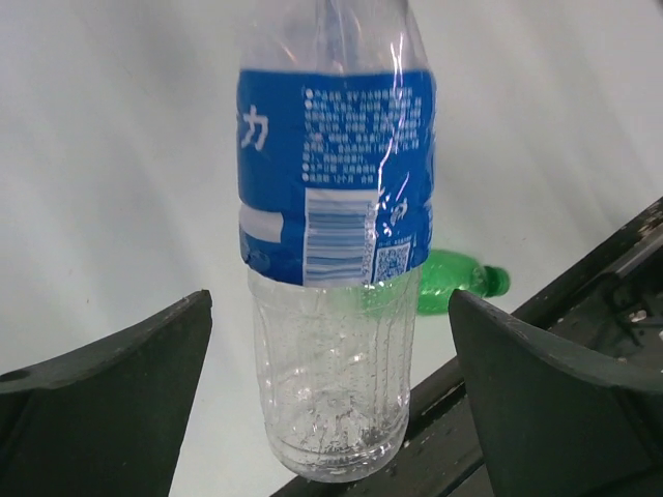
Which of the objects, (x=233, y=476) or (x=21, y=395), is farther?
(x=233, y=476)

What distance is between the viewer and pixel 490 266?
39.8 centimetres

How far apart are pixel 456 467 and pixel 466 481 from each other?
0.016 m

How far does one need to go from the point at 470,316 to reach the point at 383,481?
298 mm

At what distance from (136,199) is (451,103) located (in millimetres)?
334

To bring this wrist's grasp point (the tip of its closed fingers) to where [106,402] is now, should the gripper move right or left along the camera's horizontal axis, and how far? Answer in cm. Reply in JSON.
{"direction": "left", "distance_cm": 4.5}

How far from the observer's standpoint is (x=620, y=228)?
1.560 ft

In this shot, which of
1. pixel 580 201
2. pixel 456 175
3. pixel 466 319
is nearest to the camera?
pixel 466 319

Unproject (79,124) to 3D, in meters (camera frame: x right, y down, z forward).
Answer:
(-0.220, -0.109, 0.345)

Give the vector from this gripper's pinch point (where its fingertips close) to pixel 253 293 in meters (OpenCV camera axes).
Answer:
(-0.070, 0.019, 0.207)

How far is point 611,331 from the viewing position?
0.443 meters

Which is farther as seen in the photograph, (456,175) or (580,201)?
(580,201)

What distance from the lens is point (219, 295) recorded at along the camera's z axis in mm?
352

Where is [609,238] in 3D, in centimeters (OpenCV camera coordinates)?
(32.2, -1.5, 47.0)

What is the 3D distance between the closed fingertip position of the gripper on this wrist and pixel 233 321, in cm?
22.5

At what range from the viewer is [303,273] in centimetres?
12.2

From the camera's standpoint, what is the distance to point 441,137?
1.415 ft

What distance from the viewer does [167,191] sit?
1.163 ft

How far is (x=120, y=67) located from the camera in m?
0.360

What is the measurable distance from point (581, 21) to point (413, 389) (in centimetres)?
50.1

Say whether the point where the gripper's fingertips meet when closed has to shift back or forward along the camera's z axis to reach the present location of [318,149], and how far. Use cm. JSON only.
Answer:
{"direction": "back", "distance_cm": 3.9}

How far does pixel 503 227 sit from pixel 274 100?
0.379 metres

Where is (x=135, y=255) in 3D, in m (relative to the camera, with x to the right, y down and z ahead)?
(-0.169, 0.003, 0.341)

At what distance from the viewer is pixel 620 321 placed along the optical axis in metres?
0.444

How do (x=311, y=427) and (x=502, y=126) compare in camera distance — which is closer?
(x=311, y=427)

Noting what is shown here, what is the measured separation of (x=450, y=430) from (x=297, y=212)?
34.2cm

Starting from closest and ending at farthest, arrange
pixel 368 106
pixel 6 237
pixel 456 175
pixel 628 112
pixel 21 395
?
pixel 21 395, pixel 368 106, pixel 6 237, pixel 456 175, pixel 628 112
